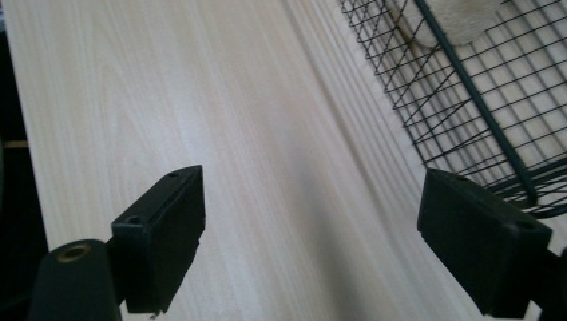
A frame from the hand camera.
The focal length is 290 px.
Depth check: which is nearer the camera, the surface at 182,84 or the surface at 494,281? Reply in plain English. Answer: The surface at 494,281 is in front.
The surface at 486,44 — depth, in centimeters? Reply in plain English. Answer: 19.2 cm from the camera.
checking depth order, the surface at 448,201 or the surface at 211,145 nearer the camera? Reply in plain English. Answer: Looks like the surface at 448,201.
From the camera, how far is the surface at 32,80, in centimeters? Reply in plain English. Answer: About 22.0 cm from the camera.
What's the distance to the surface at 22,195 from the camera position, in centimeters? Reply in plain English. Answer: Depth: 29.6 cm.
what is distance between the surface at 486,44 and the surface at 182,84
In centimeters, please. Reply in plain English. Answer: The distance is about 20.9 cm.
